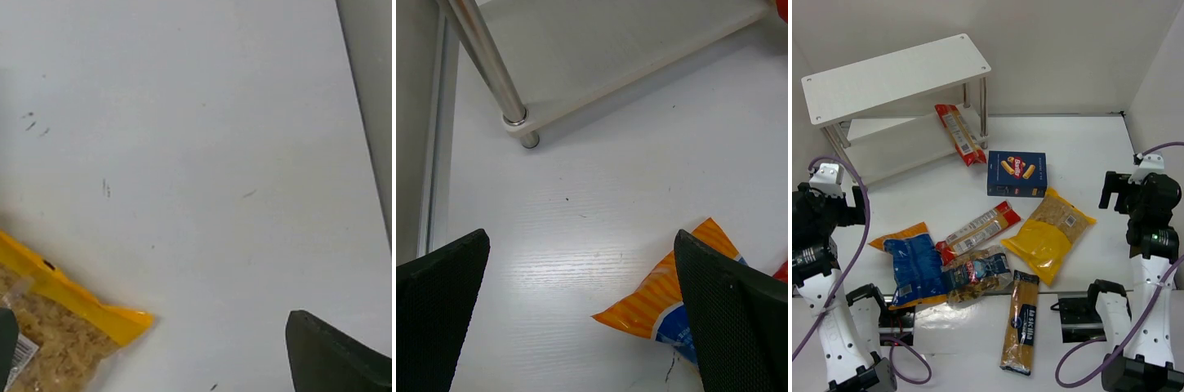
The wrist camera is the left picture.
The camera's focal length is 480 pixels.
side shift to align with the yellow bag at 61,347:
Left: 67 mm.
TCP advance needed to reach the yellow bag at 61,347:
80 mm.
